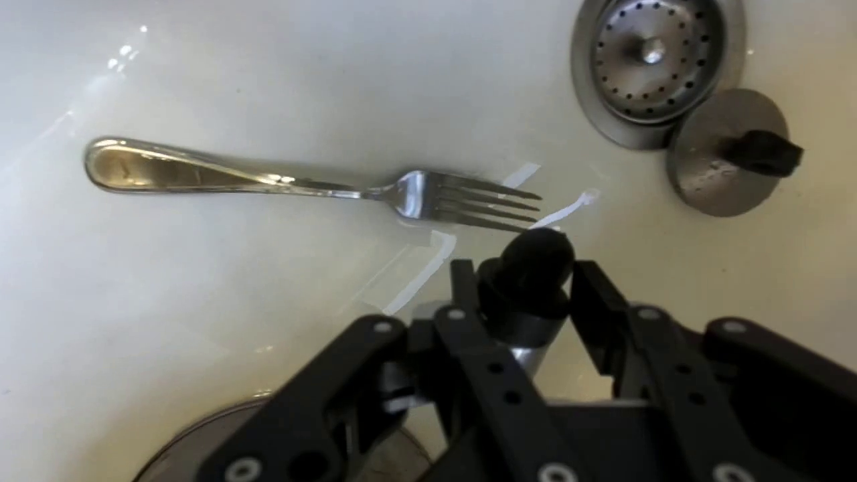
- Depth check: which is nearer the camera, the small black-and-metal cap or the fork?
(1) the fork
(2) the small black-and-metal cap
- (2)
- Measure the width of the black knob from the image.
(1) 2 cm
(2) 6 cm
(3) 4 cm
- (1)
